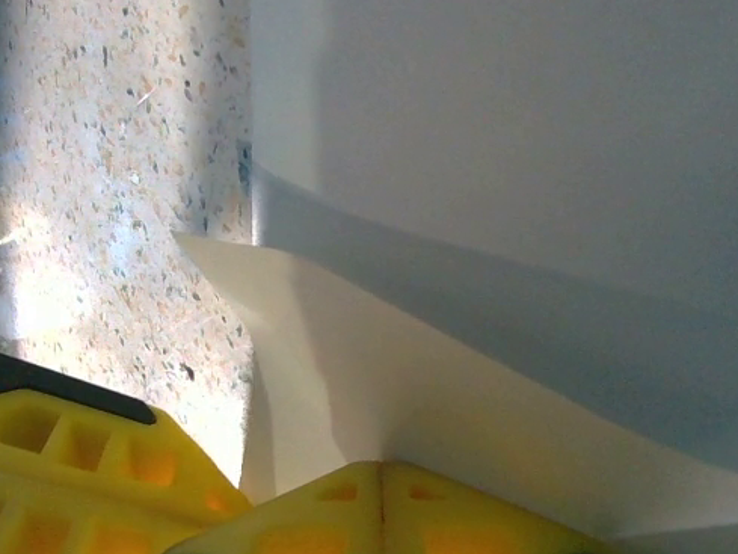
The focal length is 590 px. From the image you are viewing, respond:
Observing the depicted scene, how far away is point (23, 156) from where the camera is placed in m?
0.189

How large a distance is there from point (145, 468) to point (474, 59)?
99 mm

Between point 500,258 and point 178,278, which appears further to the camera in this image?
point 178,278

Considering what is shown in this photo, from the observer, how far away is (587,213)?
6.0cm

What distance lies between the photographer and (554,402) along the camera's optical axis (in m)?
0.068

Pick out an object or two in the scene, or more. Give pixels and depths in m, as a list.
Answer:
- unmarked white sheet (525, 133): 0.063 m

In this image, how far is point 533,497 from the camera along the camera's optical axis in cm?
7.4

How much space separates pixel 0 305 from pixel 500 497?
0.261 m

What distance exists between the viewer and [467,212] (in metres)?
0.071

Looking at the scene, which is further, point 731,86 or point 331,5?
point 331,5

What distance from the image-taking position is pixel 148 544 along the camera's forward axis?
102 millimetres

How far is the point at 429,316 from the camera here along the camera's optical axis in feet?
0.260

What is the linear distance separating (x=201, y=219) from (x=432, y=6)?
67mm

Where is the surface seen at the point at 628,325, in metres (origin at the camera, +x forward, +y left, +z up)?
(0.060, -0.027, -0.005)

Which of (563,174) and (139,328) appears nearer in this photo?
(563,174)

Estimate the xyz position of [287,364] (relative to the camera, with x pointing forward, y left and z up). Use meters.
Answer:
(0.106, 0.015, -0.016)

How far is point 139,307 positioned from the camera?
0.150 m

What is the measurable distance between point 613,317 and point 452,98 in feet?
0.100
